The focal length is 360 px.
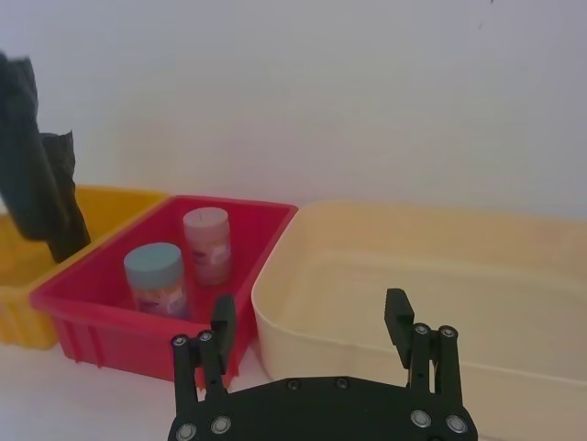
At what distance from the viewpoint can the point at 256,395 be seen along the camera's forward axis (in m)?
0.108

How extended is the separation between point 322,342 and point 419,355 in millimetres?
106

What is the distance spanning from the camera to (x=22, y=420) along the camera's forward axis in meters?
0.272

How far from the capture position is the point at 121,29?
0.498 metres

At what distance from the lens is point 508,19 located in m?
0.402

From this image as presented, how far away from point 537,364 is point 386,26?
0.392 m

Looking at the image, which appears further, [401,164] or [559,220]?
[401,164]

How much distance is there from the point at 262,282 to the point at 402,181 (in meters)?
0.281

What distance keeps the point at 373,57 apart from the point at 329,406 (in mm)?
436

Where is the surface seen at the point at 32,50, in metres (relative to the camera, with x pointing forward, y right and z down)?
(0.541, -0.394, -0.256)

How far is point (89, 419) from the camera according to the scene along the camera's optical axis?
10.69 inches

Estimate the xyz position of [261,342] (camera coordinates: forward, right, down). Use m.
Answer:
(0.273, -0.024, 0.092)

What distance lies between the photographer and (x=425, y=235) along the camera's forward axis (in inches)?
17.94

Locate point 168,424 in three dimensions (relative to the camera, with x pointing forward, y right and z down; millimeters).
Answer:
(269, -94, 153)

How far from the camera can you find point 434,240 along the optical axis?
17.93 inches

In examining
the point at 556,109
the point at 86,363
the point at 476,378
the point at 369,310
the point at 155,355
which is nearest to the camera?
the point at 476,378

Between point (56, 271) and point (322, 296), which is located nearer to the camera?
point (56, 271)

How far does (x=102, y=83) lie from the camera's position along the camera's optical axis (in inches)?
21.14

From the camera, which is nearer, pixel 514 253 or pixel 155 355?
pixel 155 355

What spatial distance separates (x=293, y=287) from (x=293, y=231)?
66 mm

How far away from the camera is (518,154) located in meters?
0.455

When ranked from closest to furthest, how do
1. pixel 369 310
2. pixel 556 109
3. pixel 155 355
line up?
pixel 155 355, pixel 369 310, pixel 556 109

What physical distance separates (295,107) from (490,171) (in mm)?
270
